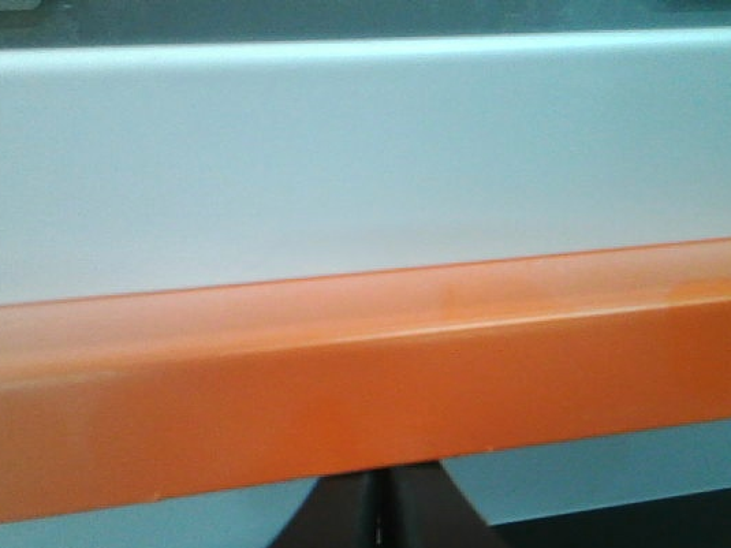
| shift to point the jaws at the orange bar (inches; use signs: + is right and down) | (-0.1, -1.0) |
